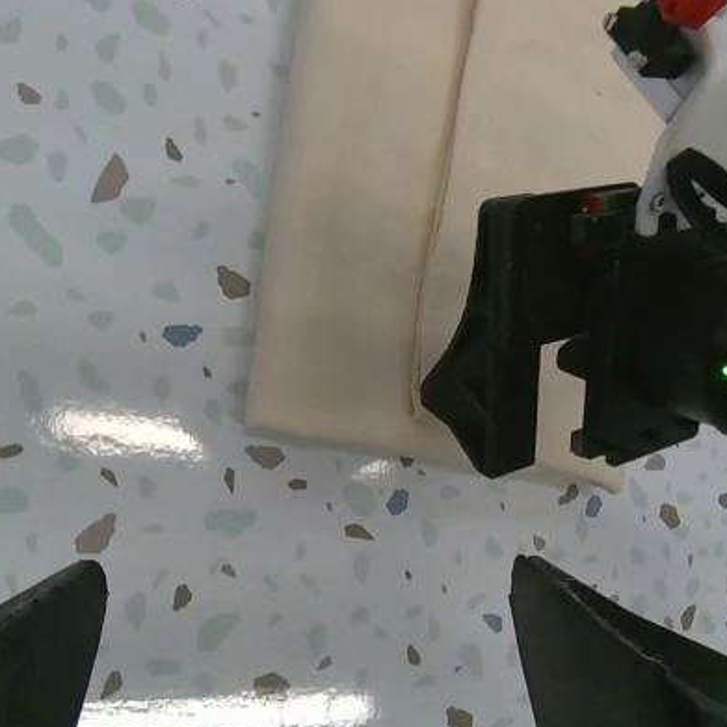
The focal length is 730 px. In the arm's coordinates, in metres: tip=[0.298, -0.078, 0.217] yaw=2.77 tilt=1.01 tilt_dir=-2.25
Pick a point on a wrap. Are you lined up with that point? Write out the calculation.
Wrap: pixel (374, 218)
Going straight down, the gripper lands at: (131, 540)
Offset right in the picture ~ 0.113 m
Offset up in the picture ~ 0.163 m
Picture right, in the arm's axes = (cos(yaw), sin(yaw)) = (cos(2.77), sin(2.77)) = (-0.932, 0.363)
Picture up, in the arm's axes = (-sin(yaw), cos(yaw)) = (-0.363, -0.932)
Move = offset right * picture right + offset up * picture up = 0.113 * (-0.932, 0.363) + 0.163 * (-0.363, -0.932) = (-0.164, -0.111) m
Goal = tip + move = (0.298, -0.078) + (-0.164, -0.111) = (0.134, -0.189) m
Distance to move = sqrt((-0.164)**2 + (-0.111)**2) = 0.198 m
Lined up (within 0.02 m)? 0.198 >= 0.02, so no
